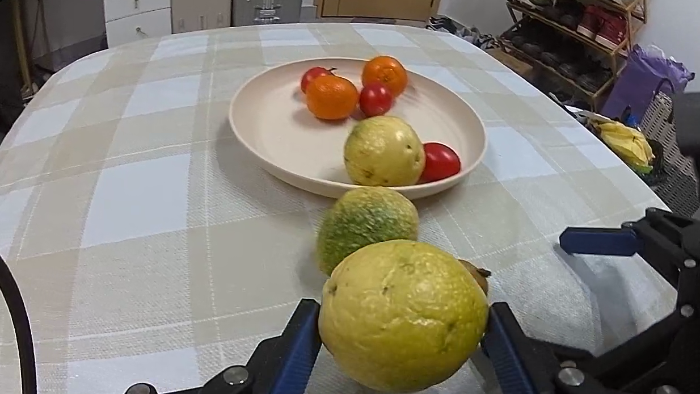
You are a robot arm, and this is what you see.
Looking at the picture, what's the actual width of the large yellow fruit located at (404,314)? Give it in centimetres.

Approximately 5.1 centimetres.

nearer the camera? the shoe rack located at (576,8) or the large yellow fruit located at (404,314)

The large yellow fruit.

The shoe rack located at (576,8) to the large yellow fruit located at (404,314), how far? Give it in centimetres.

Approximately 182.3 centimetres.

